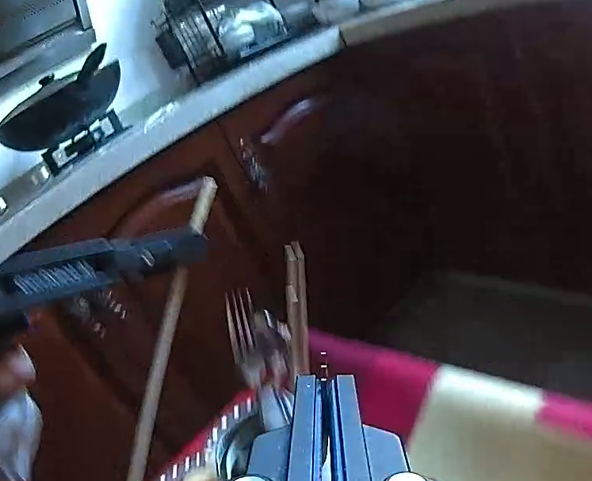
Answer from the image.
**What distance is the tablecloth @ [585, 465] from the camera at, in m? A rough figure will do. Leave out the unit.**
0.27

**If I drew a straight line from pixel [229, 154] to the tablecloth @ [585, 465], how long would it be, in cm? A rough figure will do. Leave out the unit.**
84

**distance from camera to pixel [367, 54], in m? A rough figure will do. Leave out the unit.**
1.09

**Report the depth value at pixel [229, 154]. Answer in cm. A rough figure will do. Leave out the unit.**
97

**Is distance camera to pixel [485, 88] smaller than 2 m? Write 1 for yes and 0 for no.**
1

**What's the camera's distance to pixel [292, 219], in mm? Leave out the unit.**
1091

